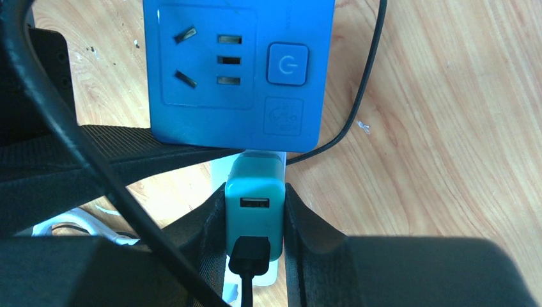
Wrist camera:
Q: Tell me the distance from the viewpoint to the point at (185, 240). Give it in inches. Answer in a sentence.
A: Seen from the camera, the point at (185, 240) lies at a depth of 2.9 in.
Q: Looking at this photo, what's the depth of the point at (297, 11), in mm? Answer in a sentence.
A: From the viewpoint of this photo, the point at (297, 11) is 83 mm away.
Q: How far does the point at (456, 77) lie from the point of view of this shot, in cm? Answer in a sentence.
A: Along the camera's viewing axis, the point at (456, 77) is 14.8 cm out.
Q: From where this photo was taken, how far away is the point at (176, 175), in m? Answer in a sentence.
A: From the lens, the point at (176, 175) is about 0.226 m away.
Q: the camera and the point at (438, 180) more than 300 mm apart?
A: no
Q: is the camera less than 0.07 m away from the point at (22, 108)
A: no
